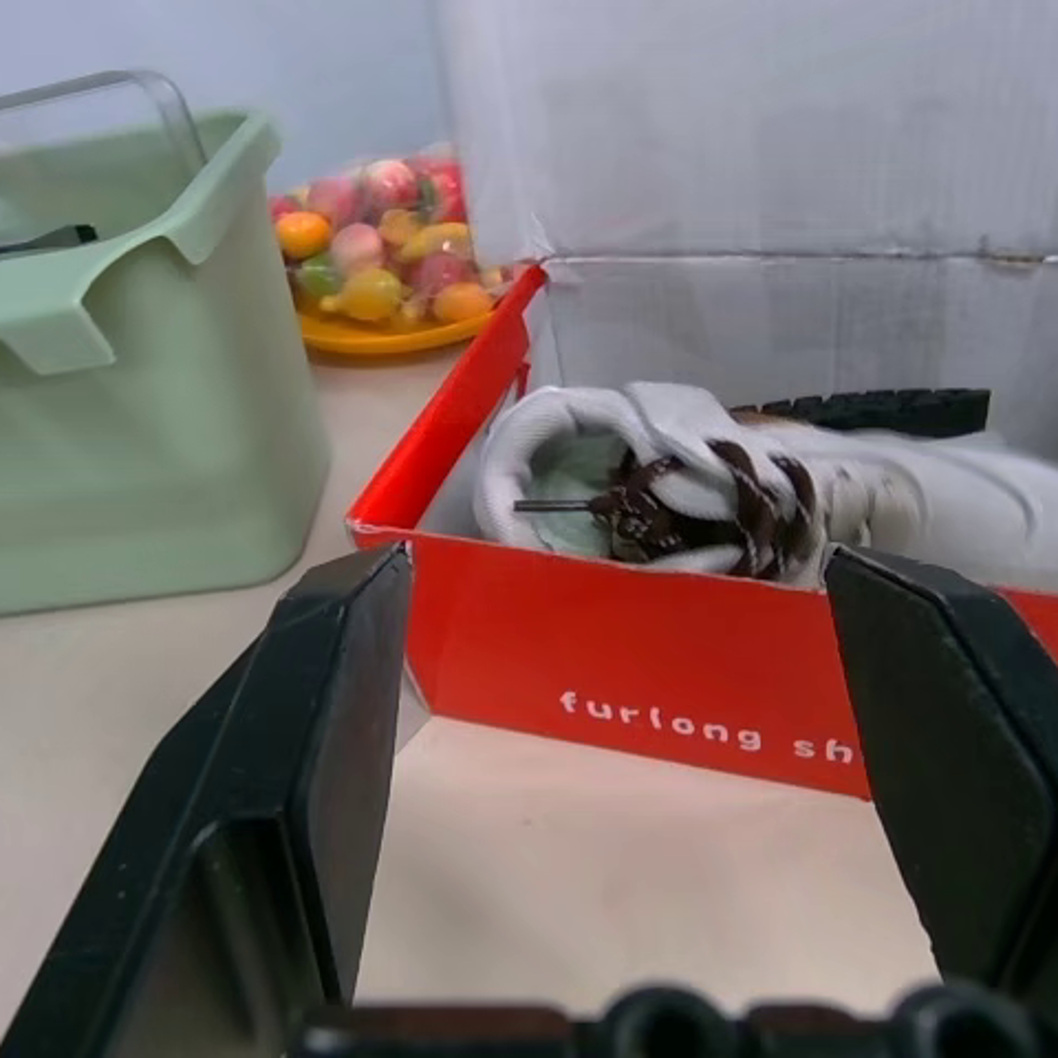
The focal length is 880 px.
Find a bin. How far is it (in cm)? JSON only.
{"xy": [45, 417], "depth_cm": 26.3}
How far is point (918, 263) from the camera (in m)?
0.278
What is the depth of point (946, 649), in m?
0.073
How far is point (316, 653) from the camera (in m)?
0.071
